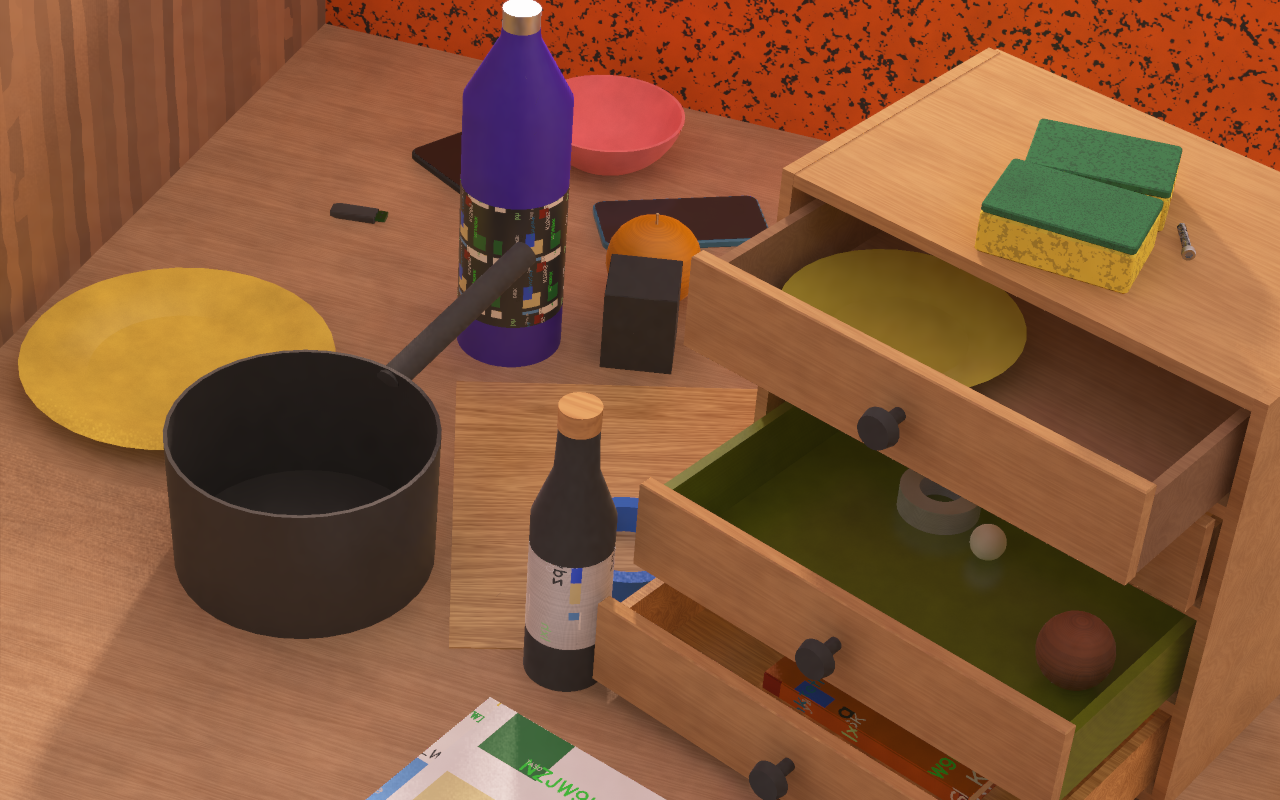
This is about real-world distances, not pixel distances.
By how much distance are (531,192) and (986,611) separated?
20.46 inches

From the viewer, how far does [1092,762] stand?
1618mm

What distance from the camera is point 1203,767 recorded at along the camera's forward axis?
176.4 centimetres

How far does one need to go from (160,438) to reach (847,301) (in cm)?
58.2

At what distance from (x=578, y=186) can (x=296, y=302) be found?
0.332 meters

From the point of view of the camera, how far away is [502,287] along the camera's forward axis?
1965mm

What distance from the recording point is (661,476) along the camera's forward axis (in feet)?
6.542

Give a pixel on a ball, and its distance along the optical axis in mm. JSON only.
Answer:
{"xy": [1075, 650], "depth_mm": 1647}

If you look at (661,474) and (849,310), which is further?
(661,474)

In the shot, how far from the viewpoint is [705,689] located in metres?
1.705

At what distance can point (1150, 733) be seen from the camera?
169.2 cm

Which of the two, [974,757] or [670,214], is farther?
[670,214]

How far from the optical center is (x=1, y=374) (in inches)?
80.63

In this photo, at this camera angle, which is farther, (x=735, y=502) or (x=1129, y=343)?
(x=735, y=502)

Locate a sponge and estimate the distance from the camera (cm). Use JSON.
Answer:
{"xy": [1068, 225], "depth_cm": 160.5}

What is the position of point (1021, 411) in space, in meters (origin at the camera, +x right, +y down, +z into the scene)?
(0.248, 0.007, 1.642)

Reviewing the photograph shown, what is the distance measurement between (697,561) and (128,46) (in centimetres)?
77.2

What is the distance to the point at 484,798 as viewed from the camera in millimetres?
1666

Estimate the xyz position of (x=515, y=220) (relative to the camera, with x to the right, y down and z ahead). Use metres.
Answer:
(-0.099, -0.143, 2.014)
